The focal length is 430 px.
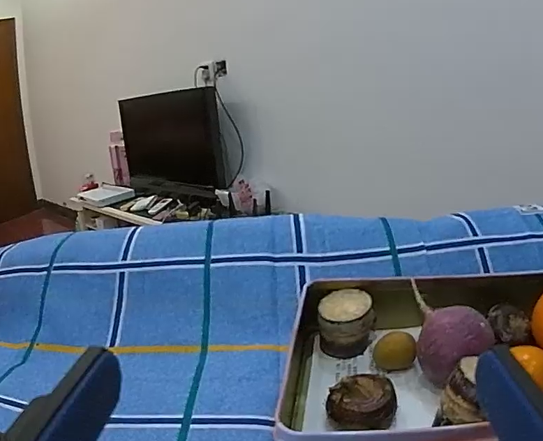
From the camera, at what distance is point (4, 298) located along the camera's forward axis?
1.181ft

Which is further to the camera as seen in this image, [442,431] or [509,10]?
[509,10]

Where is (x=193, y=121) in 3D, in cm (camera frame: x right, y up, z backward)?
(-34.6, 43.8, -183.0)

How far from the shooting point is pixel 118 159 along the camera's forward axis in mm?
2422

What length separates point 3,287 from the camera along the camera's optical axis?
36.6 centimetres

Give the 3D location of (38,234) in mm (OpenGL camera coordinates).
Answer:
(-2065, -111, -3380)

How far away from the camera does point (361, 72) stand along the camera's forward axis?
1.396 metres

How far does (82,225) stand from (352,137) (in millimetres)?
1843

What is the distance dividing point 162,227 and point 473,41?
114.0cm

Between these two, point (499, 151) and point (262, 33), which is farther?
point (262, 33)

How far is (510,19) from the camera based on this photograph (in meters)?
1.004

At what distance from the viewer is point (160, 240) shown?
15.18 inches

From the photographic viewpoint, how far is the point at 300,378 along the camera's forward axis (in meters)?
0.268

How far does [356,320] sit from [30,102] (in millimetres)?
4554

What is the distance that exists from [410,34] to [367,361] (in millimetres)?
1247

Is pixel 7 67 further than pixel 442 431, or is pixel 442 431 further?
pixel 7 67

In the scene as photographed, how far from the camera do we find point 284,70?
161.4 centimetres

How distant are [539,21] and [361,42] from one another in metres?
0.616

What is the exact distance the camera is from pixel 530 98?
103.7 centimetres

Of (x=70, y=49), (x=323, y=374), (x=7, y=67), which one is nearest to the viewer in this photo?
(x=323, y=374)

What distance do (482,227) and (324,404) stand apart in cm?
21.9

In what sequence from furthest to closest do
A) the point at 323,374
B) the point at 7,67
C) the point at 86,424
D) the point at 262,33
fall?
1. the point at 7,67
2. the point at 262,33
3. the point at 323,374
4. the point at 86,424

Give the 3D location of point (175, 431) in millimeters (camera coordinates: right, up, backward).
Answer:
(-59, -125, -229)
